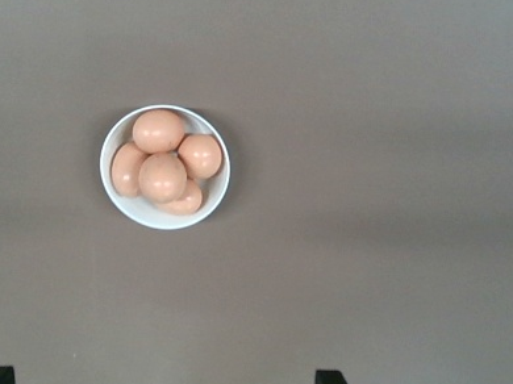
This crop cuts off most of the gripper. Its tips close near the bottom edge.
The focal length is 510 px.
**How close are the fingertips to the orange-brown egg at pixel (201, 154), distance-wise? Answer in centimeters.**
About 31.6 cm

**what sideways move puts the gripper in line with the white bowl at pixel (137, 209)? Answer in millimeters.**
50 mm left

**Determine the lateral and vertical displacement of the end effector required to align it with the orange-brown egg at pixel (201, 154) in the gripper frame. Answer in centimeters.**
1.3 cm right and 6.1 cm up

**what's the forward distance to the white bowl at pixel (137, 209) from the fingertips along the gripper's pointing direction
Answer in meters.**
About 0.337 m

